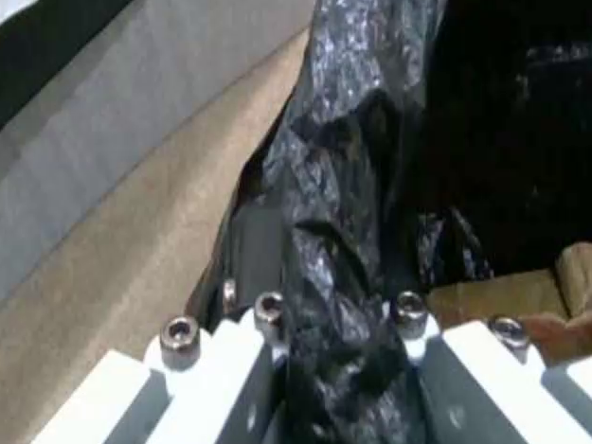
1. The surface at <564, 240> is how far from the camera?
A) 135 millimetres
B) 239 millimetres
B) 239 millimetres
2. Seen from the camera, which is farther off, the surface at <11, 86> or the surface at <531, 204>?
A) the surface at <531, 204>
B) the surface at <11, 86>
B) the surface at <11, 86>
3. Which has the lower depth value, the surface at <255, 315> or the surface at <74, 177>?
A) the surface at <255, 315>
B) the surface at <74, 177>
A) the surface at <255, 315>
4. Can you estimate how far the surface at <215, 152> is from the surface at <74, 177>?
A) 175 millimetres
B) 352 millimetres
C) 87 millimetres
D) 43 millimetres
A) 175 millimetres
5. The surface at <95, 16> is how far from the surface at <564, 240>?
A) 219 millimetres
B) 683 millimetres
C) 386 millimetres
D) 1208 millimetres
C) 386 millimetres
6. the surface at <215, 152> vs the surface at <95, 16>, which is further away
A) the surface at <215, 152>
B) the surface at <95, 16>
A) the surface at <215, 152>
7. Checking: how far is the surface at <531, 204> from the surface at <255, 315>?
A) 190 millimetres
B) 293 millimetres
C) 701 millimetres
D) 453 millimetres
A) 190 millimetres
